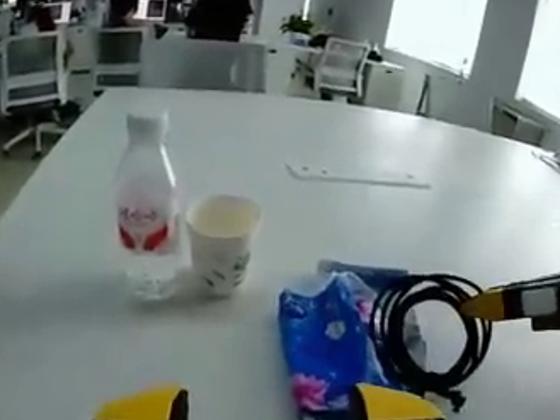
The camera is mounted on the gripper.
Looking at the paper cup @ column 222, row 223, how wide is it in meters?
roughly 0.052 metres

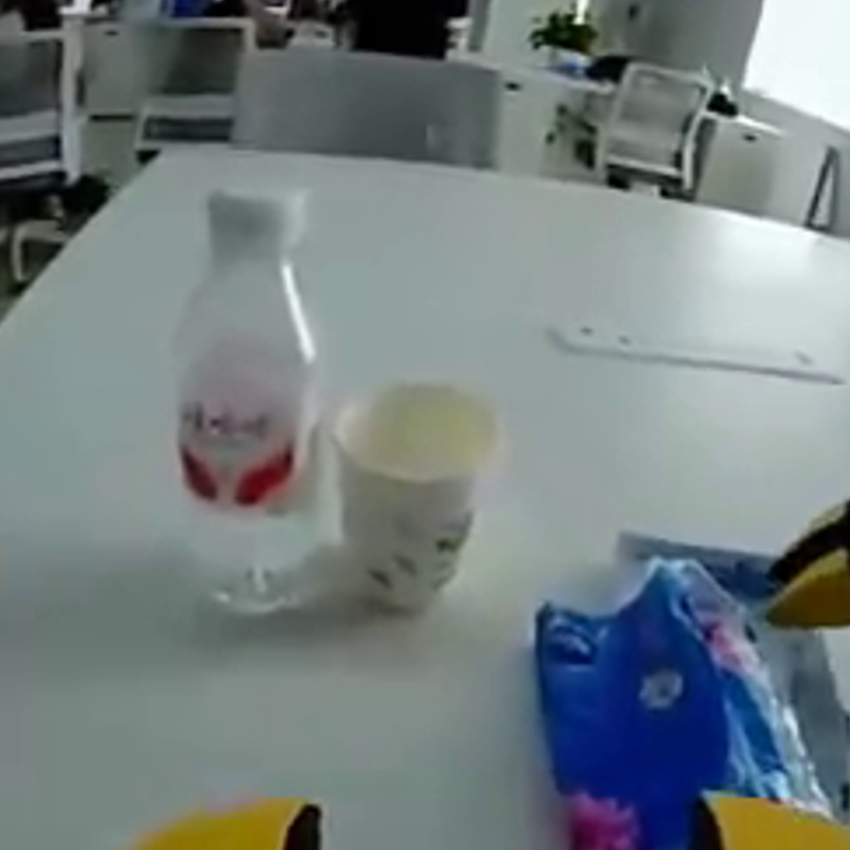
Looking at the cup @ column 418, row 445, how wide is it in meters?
roughly 0.052 metres

